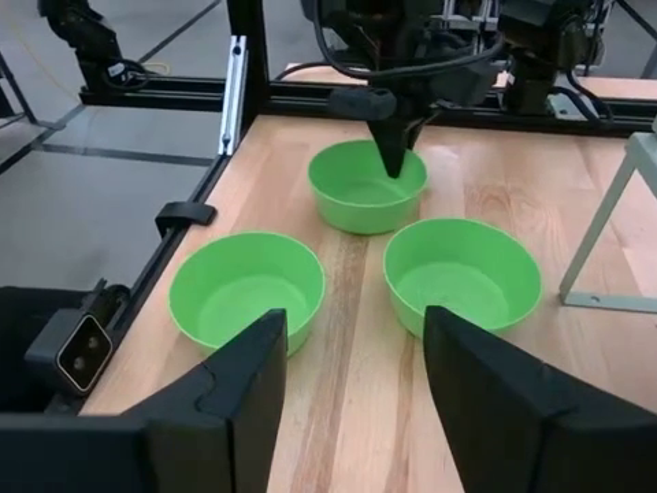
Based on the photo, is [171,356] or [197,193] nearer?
[171,356]

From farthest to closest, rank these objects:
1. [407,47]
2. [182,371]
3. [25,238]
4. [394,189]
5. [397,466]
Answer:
[25,238]
[394,189]
[407,47]
[182,371]
[397,466]

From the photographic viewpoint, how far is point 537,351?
1.132 feet

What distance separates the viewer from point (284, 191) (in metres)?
0.501

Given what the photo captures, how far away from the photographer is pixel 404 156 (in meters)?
0.458

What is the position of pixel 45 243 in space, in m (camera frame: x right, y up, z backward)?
(-1.185, 0.014, -1.780)

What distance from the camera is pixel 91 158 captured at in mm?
2262

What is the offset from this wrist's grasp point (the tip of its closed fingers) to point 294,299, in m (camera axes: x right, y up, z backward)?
(-0.035, -0.026, -0.266)

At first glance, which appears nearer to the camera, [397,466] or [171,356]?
[397,466]

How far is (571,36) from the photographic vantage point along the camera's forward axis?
0.489 meters

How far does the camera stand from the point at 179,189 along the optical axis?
203.0cm

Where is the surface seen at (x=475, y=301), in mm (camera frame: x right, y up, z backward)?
(123, -47, -375)

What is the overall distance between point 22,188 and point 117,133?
60.4 cm

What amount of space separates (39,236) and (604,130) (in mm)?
2015

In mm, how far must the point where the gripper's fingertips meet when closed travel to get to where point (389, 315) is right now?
269

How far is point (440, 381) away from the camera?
94 millimetres

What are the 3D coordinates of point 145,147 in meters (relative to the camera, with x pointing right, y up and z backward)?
(-0.992, 0.537, -2.334)

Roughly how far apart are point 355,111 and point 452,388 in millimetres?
332

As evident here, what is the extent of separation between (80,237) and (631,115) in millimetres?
1886

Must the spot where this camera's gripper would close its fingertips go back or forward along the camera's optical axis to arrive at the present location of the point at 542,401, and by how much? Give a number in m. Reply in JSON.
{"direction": "back", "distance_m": 0.047}

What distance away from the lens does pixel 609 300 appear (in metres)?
0.378

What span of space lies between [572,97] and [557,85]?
0.025 m

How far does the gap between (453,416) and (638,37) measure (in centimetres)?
371.4

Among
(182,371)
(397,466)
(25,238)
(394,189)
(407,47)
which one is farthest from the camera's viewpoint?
(25,238)

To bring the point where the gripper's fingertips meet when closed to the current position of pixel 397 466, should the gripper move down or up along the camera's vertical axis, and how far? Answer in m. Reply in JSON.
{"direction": "down", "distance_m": 0.123}

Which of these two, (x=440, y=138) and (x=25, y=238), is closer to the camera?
(x=440, y=138)

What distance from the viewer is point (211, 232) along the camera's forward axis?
0.453 metres
